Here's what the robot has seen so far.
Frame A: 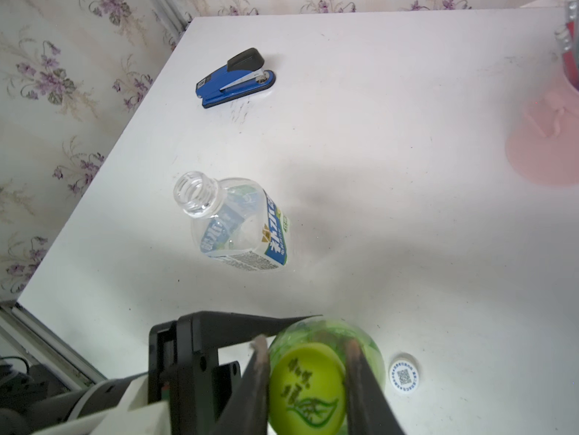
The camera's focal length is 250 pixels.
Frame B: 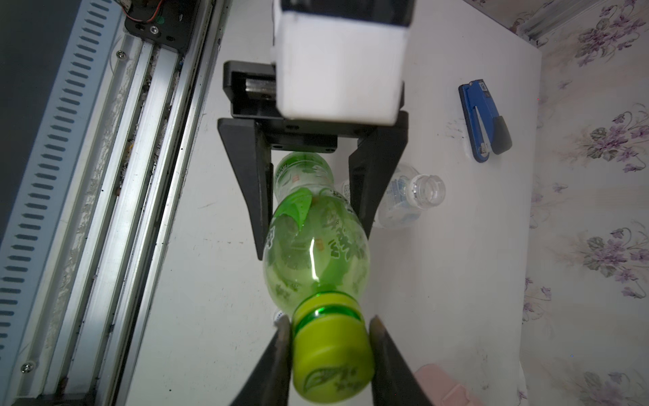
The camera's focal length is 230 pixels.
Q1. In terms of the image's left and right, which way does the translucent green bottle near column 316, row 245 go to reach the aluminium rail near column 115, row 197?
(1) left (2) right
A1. 1

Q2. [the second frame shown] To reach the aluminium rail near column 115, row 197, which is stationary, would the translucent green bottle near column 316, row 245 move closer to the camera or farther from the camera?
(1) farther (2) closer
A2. 1

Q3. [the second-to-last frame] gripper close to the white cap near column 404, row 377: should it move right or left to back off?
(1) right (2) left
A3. 2

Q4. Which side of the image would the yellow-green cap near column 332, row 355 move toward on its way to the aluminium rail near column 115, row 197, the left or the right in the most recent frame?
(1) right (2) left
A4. 2

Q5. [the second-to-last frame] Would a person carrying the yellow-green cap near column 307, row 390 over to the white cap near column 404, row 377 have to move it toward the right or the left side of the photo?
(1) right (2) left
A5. 1

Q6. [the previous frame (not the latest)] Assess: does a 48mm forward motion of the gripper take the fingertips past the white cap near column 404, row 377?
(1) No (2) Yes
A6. 1

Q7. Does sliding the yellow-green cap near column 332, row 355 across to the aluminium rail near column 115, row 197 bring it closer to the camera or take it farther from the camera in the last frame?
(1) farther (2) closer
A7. 1

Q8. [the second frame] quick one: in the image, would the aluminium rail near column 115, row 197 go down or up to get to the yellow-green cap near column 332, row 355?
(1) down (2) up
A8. 1

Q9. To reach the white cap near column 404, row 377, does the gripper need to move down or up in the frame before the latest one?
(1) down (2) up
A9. 1

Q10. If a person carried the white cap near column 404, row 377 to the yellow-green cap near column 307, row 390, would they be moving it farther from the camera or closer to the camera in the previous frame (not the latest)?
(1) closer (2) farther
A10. 1

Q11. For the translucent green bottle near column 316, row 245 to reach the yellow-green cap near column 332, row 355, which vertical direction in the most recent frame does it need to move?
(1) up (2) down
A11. 2

